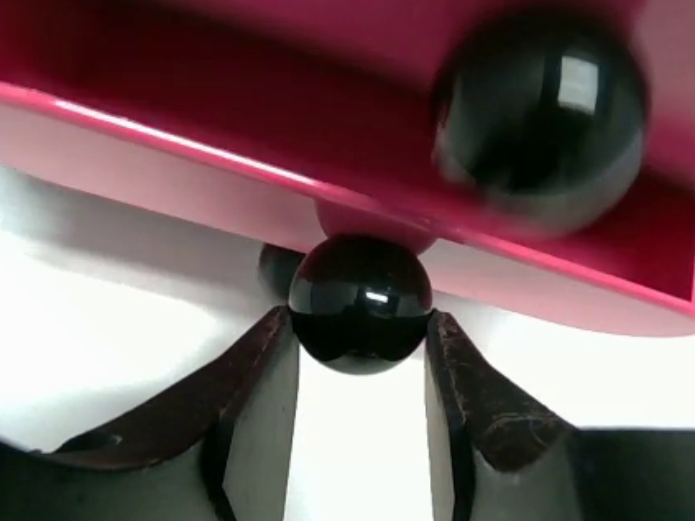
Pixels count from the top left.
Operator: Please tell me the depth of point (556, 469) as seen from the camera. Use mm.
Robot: The depth is 41 millimetres.
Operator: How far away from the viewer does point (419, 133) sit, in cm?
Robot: I'd say 16.9 centimetres.
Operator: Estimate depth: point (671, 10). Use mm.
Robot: Around 82 millimetres.
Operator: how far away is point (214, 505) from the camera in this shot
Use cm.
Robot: Its depth is about 7.9 centimetres.
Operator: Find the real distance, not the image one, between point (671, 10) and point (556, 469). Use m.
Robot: About 0.068 metres.
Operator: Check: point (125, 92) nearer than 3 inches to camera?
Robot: No
